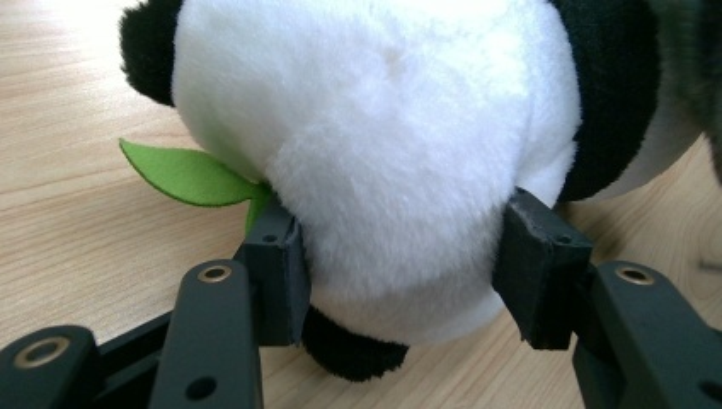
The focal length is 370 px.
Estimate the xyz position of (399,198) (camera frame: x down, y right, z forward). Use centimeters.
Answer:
(-0.1, 0.8, 7.7)

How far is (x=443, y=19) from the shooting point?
76 mm

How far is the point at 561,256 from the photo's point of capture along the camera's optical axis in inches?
2.70

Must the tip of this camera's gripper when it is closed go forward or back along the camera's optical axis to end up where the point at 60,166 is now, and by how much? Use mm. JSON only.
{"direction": "forward", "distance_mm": 32}

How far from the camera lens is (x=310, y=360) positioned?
131mm

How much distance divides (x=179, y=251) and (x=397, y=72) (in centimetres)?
10.8

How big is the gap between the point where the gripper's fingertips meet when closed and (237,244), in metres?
0.070

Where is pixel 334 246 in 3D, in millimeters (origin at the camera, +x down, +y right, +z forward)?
(9, -6, 83)

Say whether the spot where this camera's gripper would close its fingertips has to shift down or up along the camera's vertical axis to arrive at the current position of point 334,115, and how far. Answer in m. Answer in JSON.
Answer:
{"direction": "up", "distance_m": 0.021}

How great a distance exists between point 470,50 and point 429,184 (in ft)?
0.097

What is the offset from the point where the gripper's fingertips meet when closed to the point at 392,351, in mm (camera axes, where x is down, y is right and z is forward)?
(47, 1, 12)

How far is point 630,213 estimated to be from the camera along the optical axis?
24.2 centimetres

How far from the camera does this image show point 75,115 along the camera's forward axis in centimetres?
15.8

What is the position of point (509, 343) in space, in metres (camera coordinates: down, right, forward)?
(0.060, 0.064, 0.160)

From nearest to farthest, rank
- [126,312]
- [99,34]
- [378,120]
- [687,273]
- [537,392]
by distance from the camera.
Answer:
1. [378,120]
2. [126,312]
3. [537,392]
4. [99,34]
5. [687,273]

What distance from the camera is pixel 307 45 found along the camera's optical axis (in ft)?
0.250

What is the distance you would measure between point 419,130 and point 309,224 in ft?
0.104

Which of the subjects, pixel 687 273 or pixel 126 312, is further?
pixel 687 273

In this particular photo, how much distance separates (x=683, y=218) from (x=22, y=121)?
382 millimetres

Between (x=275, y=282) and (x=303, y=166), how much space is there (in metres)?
0.025

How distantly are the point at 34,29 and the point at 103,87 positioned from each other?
48mm

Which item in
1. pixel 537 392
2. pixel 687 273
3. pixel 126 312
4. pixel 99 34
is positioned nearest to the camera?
pixel 126 312

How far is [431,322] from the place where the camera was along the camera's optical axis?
9.1 cm

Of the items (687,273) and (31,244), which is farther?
(687,273)

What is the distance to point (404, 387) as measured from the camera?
0.446 ft

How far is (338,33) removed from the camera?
75 millimetres
